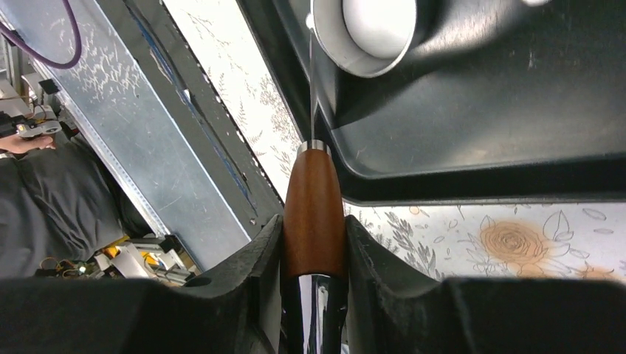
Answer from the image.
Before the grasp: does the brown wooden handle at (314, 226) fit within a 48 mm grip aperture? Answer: yep
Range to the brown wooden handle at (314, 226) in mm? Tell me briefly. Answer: Close to 121 mm.
